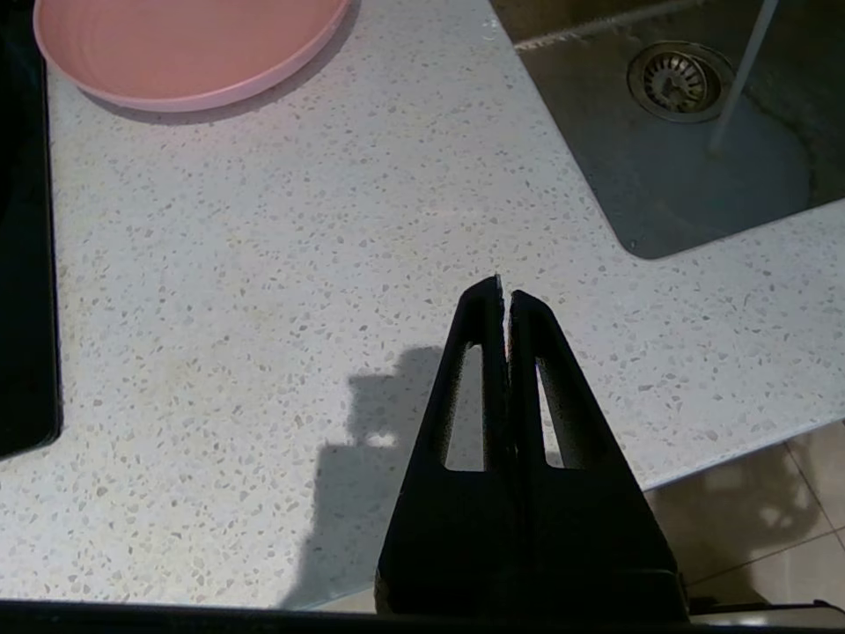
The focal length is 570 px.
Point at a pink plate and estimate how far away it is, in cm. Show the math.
Pixel: (166, 55)
Edges: (44, 55), (314, 55)
Span in the image = 314 - 44 = 270 px
Physical span ≈ 15.3 cm
Distance = focal length · physical span / span in the image = 570 · 15.3 / 270 = 32.3 cm
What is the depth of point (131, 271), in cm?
30.4
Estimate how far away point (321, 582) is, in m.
0.242
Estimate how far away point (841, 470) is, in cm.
103.3
